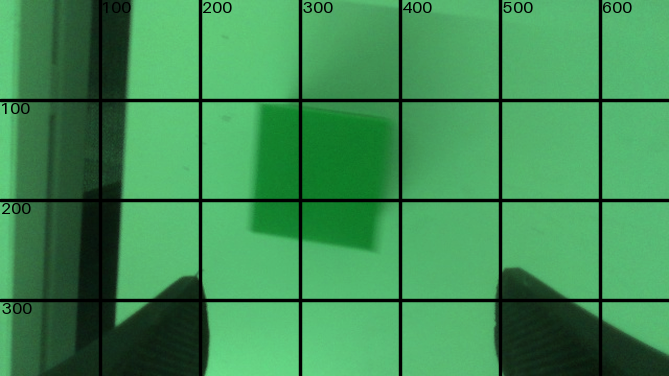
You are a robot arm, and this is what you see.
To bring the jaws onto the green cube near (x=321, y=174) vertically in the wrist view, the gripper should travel 0.8 centimetres up.
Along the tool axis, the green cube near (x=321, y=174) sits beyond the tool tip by 7.3 centimetres.
